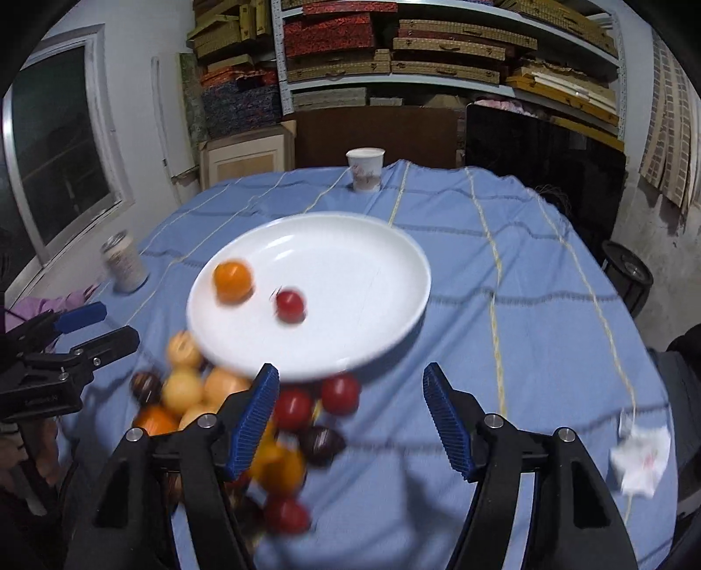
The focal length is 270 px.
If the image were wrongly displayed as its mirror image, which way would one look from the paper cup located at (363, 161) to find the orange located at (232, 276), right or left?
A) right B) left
A
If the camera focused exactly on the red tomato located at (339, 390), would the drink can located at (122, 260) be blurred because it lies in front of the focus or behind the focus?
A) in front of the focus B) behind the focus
B
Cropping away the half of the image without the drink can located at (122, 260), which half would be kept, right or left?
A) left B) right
A
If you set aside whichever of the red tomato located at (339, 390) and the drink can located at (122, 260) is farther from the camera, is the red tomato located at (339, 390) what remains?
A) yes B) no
A
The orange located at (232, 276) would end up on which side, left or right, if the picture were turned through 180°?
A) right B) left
A
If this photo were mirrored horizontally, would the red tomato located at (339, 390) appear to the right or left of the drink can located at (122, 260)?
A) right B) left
B
